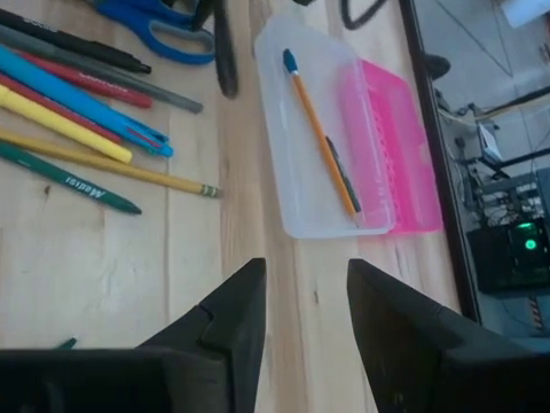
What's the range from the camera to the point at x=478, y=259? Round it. 261cm
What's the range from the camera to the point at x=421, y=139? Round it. 51cm
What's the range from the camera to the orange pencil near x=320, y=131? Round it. 39cm
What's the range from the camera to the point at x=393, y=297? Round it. 8cm
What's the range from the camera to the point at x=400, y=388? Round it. 7cm
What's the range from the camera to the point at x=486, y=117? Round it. 321cm
